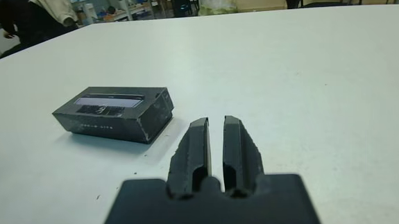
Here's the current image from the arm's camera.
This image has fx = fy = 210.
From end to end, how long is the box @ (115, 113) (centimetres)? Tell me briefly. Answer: Estimated 12.8 cm.
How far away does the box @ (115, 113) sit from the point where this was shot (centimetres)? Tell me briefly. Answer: 19.5 cm.
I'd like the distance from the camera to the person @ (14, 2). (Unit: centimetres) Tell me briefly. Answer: Roughly 145.2 cm from the viewpoint.
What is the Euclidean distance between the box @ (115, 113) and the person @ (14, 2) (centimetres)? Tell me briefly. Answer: The distance is about 210.3 cm.
